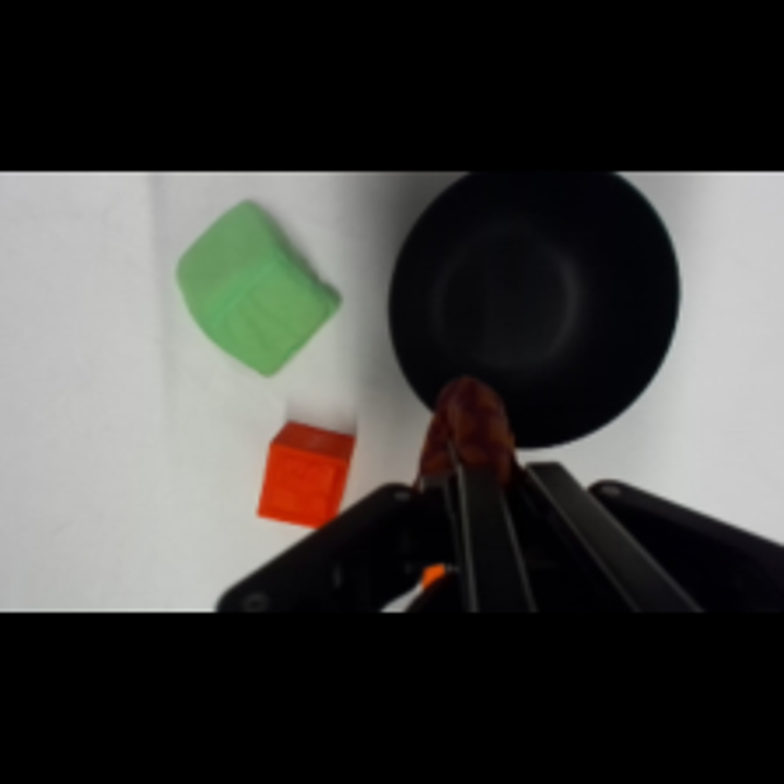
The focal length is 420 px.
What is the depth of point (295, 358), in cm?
32.7
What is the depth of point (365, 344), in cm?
32.4
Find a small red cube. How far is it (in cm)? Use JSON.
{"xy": [309, 474], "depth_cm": 29.4}
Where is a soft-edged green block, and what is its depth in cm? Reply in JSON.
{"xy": [257, 288], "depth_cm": 27.8}
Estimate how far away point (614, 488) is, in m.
0.109
